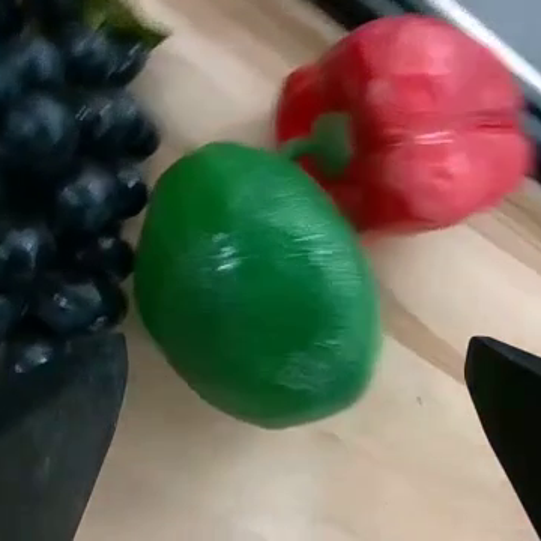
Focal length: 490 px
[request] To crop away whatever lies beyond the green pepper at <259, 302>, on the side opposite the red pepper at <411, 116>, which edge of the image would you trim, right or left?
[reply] left
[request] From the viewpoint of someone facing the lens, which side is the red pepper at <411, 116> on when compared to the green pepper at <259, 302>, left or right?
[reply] left
